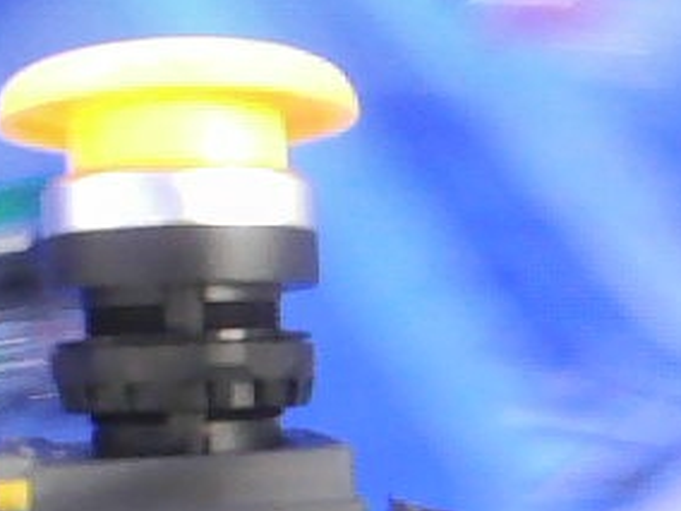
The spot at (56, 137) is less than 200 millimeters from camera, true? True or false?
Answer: True.
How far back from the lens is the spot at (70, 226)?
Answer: It's 114 millimeters away.
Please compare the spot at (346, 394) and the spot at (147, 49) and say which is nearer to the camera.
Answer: The nearer one is the spot at (147, 49).
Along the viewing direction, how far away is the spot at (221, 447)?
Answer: 114 millimeters from the camera.
